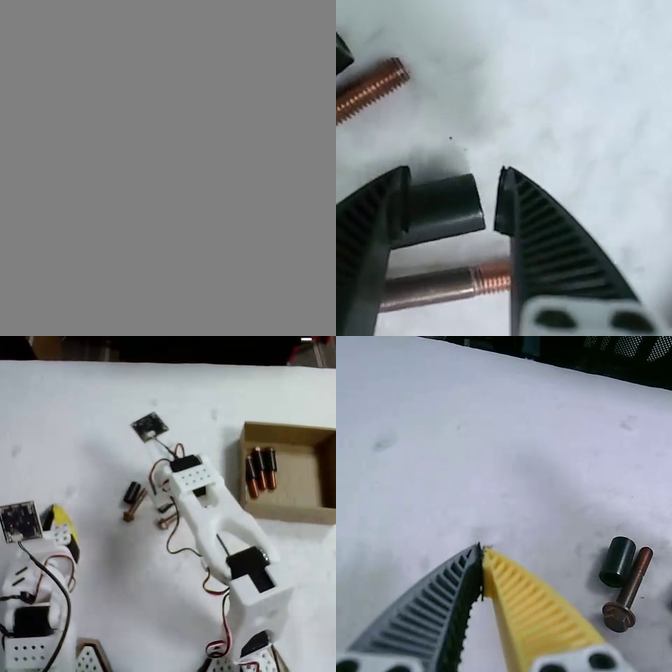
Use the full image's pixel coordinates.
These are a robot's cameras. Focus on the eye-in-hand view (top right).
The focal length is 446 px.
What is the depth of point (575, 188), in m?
0.143
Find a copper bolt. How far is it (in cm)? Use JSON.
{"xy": [440, 284], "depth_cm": 13.9}
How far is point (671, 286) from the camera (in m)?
0.146
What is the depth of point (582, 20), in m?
0.138
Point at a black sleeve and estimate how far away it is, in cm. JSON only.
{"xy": [445, 208], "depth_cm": 12.8}
